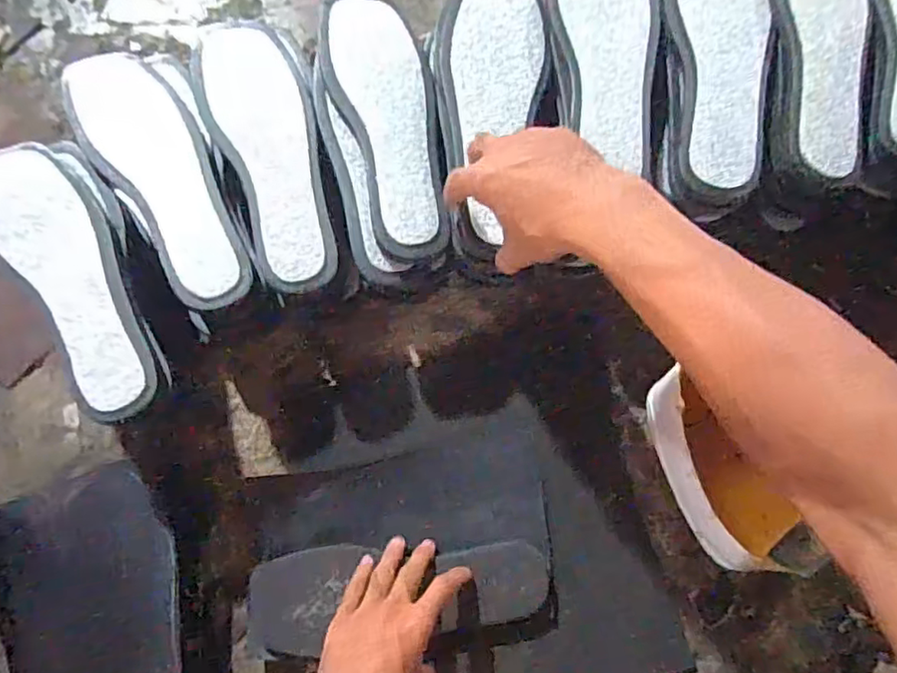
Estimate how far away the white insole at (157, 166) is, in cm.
50.6
